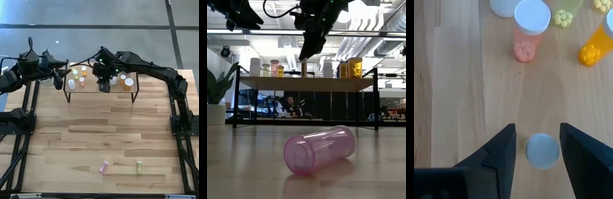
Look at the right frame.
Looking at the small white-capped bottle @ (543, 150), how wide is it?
1.9 cm
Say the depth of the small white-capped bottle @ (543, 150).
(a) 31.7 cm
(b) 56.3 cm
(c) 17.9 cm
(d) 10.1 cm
d
